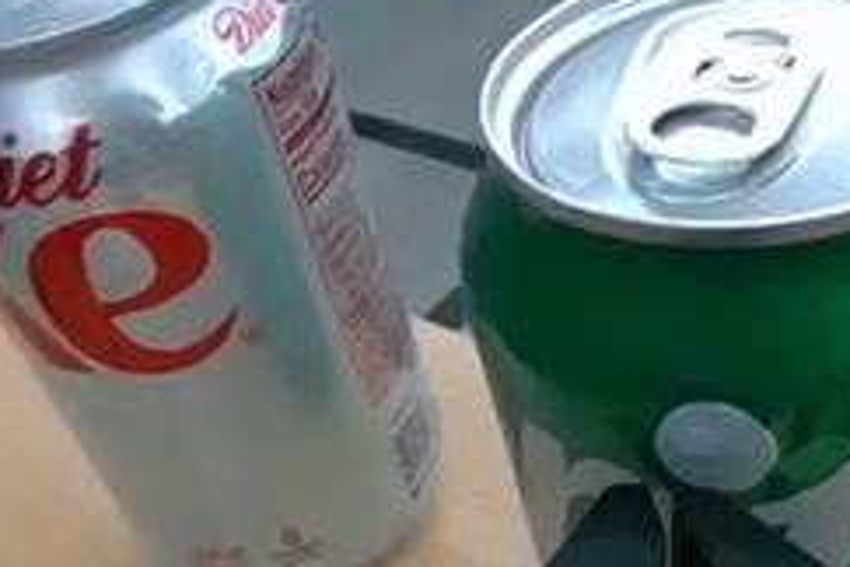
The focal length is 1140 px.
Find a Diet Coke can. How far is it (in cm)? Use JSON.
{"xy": [120, 120], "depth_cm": 15.3}
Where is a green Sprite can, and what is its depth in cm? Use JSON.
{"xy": [767, 236], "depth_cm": 10.2}
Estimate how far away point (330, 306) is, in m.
0.192
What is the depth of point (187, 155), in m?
0.159
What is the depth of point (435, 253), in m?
1.966
